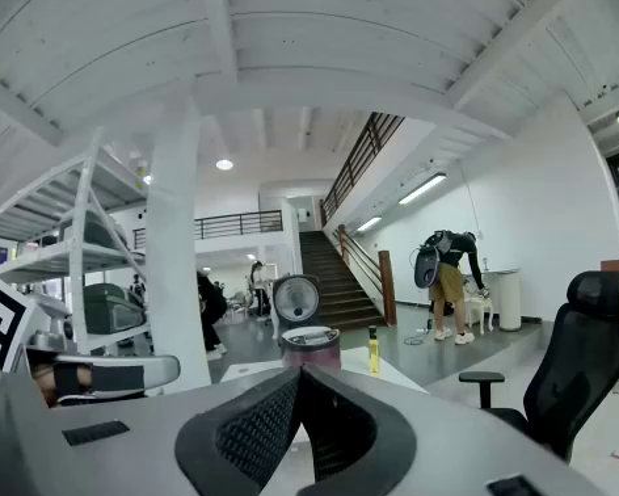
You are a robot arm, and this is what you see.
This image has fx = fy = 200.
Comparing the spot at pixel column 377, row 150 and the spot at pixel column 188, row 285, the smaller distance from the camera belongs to the spot at pixel column 188, row 285.
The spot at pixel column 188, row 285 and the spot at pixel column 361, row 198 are 3.6m apart.
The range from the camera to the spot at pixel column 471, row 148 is 2.5m.
